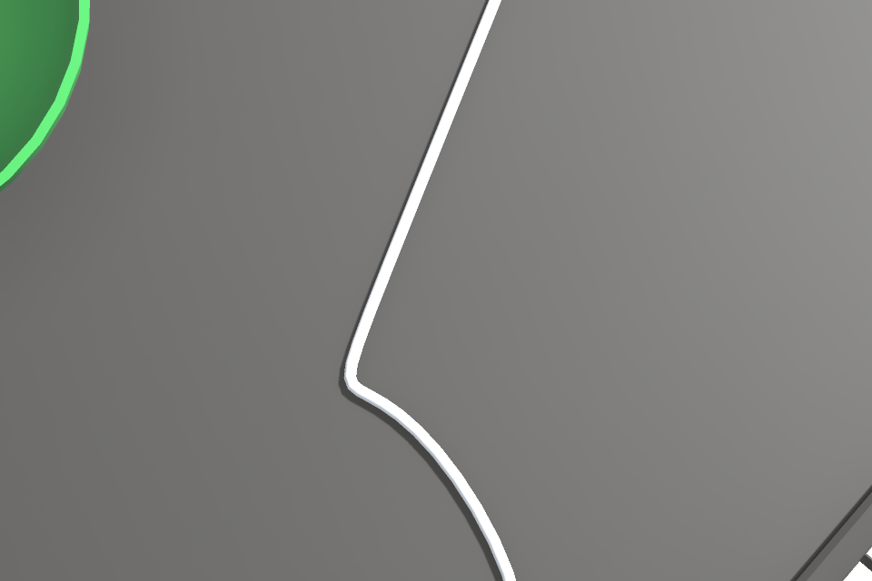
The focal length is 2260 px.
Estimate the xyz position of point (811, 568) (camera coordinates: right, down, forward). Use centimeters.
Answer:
(10.5, 7.8, 63.0)

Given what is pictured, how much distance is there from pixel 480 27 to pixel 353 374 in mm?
111

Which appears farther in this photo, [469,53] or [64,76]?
[469,53]

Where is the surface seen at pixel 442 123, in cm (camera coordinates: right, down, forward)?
(0.2, -4.9, 66.7)

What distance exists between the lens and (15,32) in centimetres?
66.9

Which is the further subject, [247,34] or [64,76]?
[247,34]

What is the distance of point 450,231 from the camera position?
2.179ft

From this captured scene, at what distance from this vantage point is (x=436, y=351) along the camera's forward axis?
0.66 m

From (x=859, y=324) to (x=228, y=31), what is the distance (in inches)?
8.12

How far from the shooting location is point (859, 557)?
63.0 cm

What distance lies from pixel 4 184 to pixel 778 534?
0.24 m

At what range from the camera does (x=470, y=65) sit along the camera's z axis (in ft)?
2.20

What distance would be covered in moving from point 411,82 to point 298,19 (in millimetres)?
39

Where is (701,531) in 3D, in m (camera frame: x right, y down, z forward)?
(0.076, 0.069, 0.645)

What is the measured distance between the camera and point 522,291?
25.99 inches

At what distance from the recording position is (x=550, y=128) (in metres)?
0.67

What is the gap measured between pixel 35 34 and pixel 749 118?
0.21 meters

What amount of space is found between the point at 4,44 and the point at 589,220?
0.18 meters

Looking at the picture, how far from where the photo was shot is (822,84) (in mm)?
673

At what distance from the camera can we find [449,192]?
2.187ft
